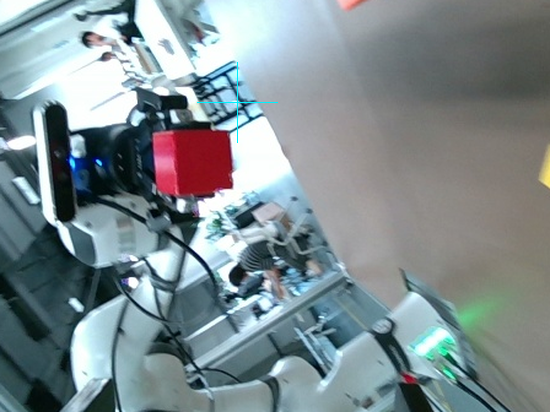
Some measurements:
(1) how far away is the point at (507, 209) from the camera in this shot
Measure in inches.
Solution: 22.3 inches
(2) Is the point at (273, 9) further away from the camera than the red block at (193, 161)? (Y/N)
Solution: Y
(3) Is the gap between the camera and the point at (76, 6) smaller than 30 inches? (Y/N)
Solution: N
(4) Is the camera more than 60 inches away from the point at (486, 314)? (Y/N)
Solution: N
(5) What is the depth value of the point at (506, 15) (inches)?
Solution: 16.3 inches
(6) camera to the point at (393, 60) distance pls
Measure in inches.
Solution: 24.7 inches
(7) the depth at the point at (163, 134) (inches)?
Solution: 15.0 inches
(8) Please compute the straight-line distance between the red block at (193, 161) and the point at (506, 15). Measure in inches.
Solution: 11.9 inches
